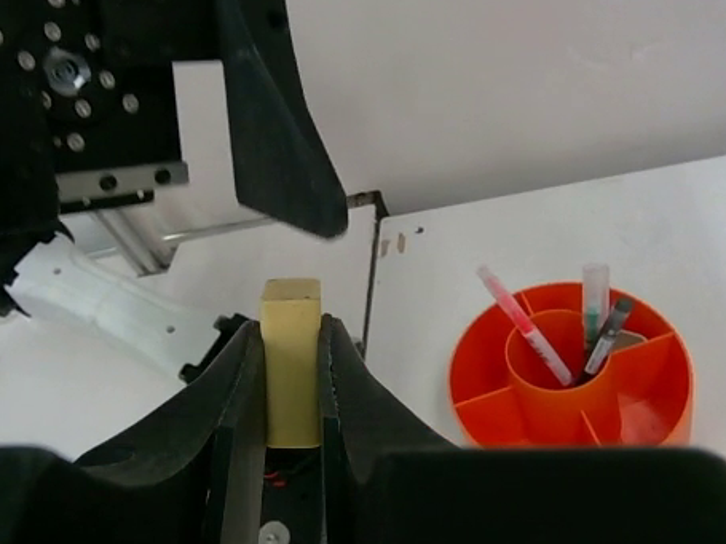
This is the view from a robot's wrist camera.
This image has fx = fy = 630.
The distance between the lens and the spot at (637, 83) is 0.606 m.
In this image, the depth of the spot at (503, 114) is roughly 0.647 m.
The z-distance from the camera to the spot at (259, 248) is 0.745 m.
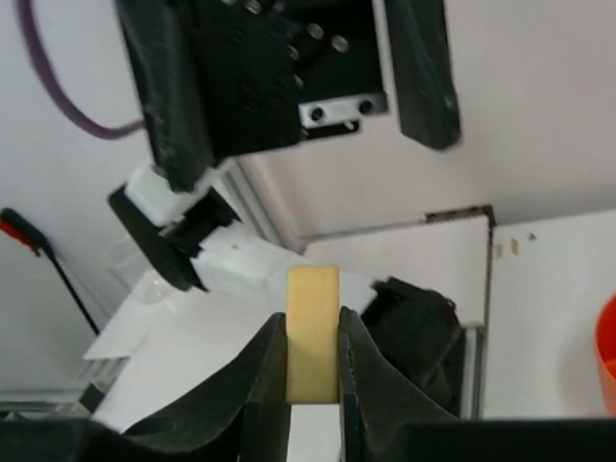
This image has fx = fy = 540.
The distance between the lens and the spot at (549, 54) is 0.569 m.
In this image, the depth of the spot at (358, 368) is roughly 0.098 m.
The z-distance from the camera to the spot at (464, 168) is 0.685 m.
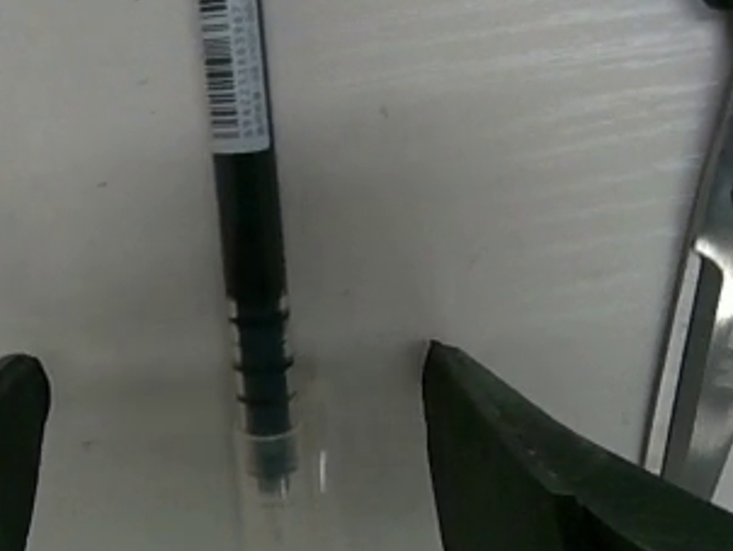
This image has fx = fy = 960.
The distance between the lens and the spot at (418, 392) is 0.156 m.
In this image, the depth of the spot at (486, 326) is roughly 0.152 m.
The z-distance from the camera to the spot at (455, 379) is 0.131 m.
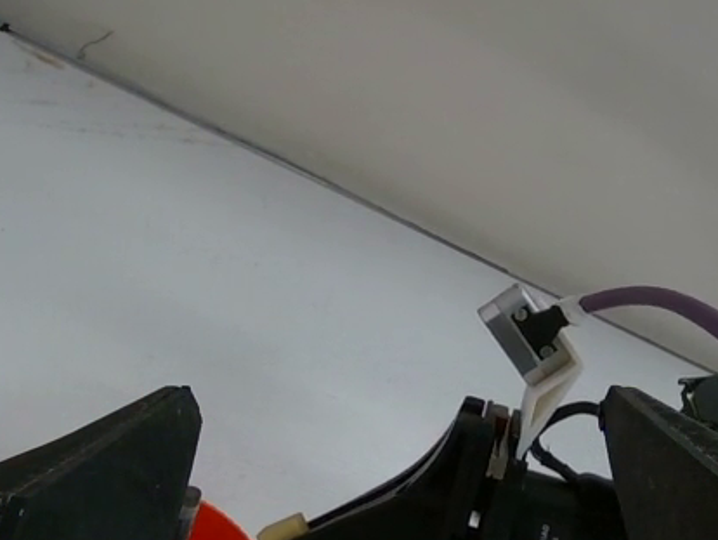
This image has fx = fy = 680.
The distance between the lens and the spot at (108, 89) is 0.704 m.
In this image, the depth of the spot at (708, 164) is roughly 0.723 m.
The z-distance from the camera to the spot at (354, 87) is 0.715 m.
